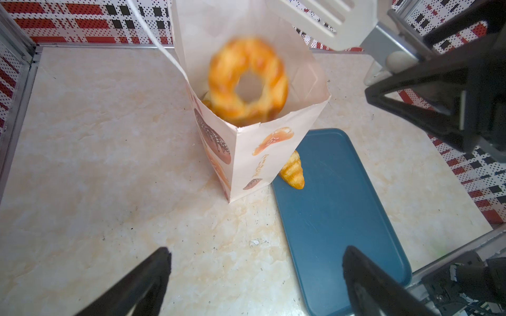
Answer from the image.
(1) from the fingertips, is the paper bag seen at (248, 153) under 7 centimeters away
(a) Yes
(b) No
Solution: b
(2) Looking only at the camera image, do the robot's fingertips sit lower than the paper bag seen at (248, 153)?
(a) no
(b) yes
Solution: b
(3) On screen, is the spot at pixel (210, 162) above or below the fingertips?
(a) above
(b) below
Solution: a
